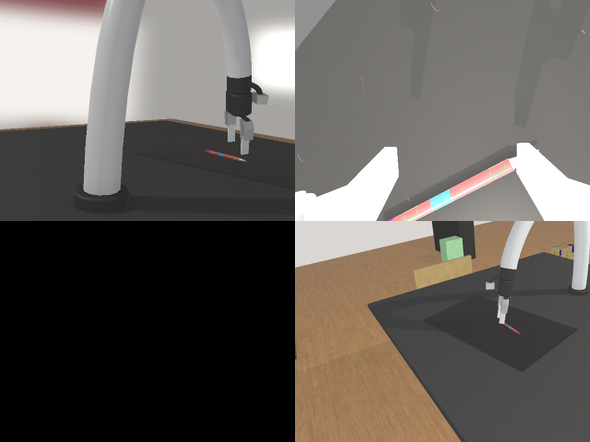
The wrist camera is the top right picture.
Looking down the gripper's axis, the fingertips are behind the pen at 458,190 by 0.017m.
